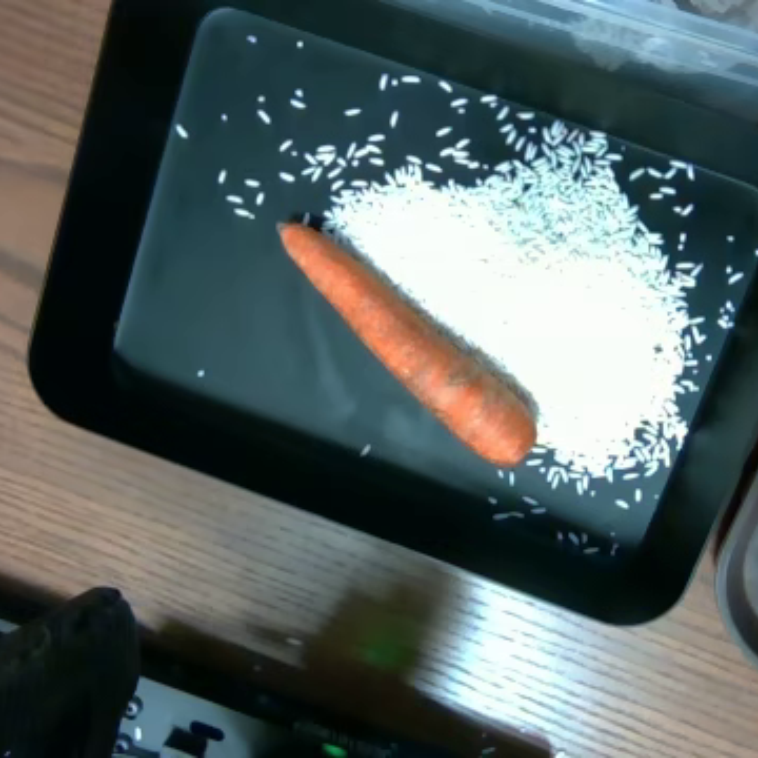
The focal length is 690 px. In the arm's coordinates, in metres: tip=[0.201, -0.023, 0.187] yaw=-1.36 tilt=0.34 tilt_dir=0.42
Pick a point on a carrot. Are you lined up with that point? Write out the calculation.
Carrot: at (474, 403)
Going straight down, the gripper lands at: (483, 412)
Gap right in the picture ~ -0.003 m
Gap up in the picture ~ 0.003 m
Picture right, in the arm's axes = (cos(yaw), sin(yaw)) = (cos(-1.36), sin(-1.36)) = (0.209, -0.978)
Picture up, in the arm's axes = (-sin(yaw), cos(yaw)) = (0.978, 0.209)
Move = gap right * picture right + gap up * picture up = -0.003 * (0.209, -0.978) + 0.003 * (0.978, 0.209) = (0.002, 0.004) m
Target = tip + move = (0.201, -0.023) + (0.002, 0.004) = (0.203, -0.019) m
Length of the move = sqrt(0.002**2 + 0.004**2) = 0.004 m
Lined up (within 0.02 m)? 0.004 < 0.02, so yes
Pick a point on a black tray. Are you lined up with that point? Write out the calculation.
Black tray: at (118, 377)
Going straight down, the gripper lands at: (483, 412)
Gap right in the picture ~ -0.164 m
Gap up in the picture ~ 0.007 m
Picture right, in the arm's axes = (cos(yaw), sin(yaw)) = (cos(-1.36), sin(-1.36)) = (0.209, -0.978)
Picture up, in the arm's axes = (-sin(yaw), cos(yaw)) = (0.978, 0.209)
Move = gap right * picture right + gap up * picture up = -0.164 * (0.209, -0.978) + 0.007 * (0.978, 0.209) = (-0.027, 0.162) m
Target = tip + move = (0.201, -0.023) + (-0.027, 0.162) = (0.174, 0.139) m
Length of the move = sqrt((-0.027)**2 + 0.162**2) = 0.164 m
Lined up (within 0.02 m)? 0.164 >= 0.02, so no
